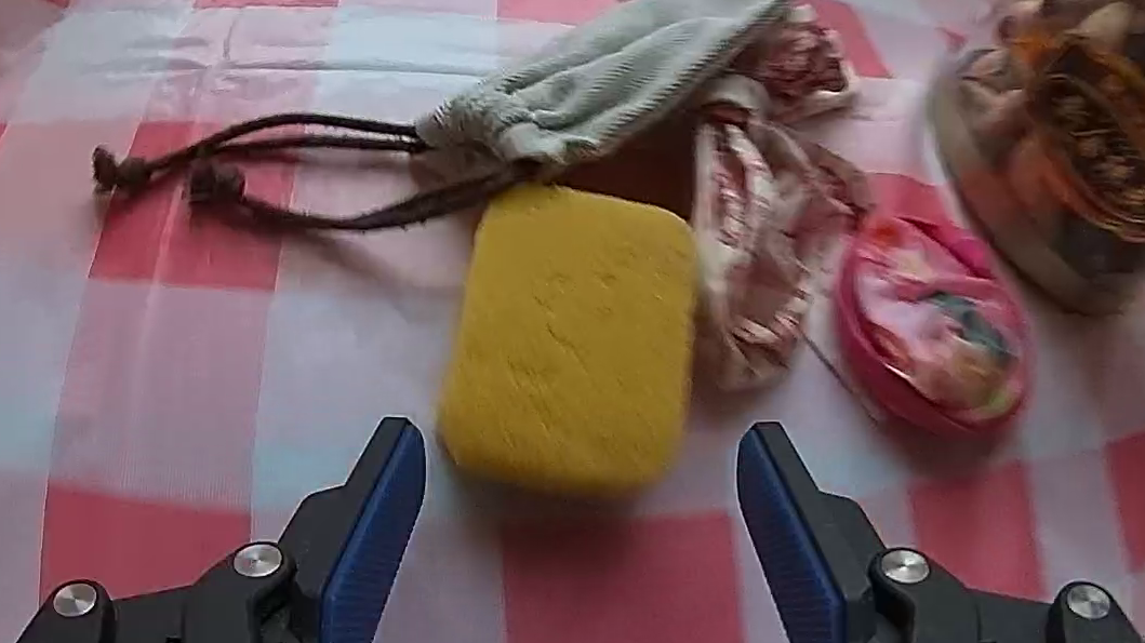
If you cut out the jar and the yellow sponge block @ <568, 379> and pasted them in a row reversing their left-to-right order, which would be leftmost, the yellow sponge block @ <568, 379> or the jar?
The jar.
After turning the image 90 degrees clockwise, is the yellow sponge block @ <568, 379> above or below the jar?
Above.
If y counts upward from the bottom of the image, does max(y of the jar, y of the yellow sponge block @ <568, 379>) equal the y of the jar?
Yes.
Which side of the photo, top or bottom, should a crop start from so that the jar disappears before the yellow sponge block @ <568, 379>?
Top.
